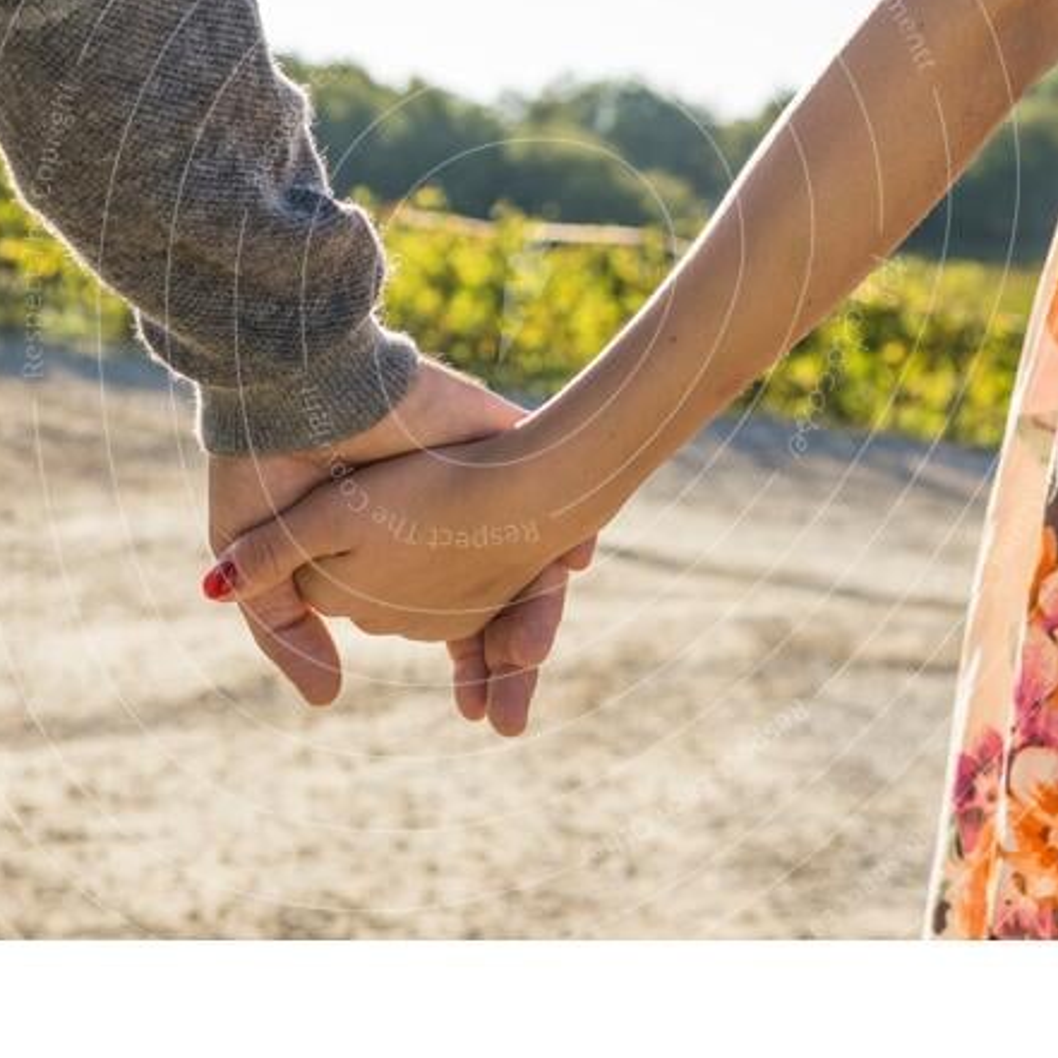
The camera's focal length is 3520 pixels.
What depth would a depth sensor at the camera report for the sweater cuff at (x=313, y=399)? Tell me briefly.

The sweater cuff at (x=313, y=399) lies at roughly 1.4 m from the camera.

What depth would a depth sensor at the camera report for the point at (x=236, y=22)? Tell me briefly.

The point at (x=236, y=22) lies at roughly 1.3 m from the camera.

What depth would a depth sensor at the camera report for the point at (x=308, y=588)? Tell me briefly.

The point at (x=308, y=588) lies at roughly 1.5 m from the camera.

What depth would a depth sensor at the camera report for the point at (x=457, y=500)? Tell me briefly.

The point at (x=457, y=500) lies at roughly 1.4 m from the camera.

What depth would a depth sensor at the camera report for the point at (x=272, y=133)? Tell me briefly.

The point at (x=272, y=133) lies at roughly 1.3 m from the camera.

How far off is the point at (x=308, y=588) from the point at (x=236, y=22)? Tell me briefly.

Taking depth into account, the point at (x=236, y=22) and the point at (x=308, y=588) are 0.3 m apart.

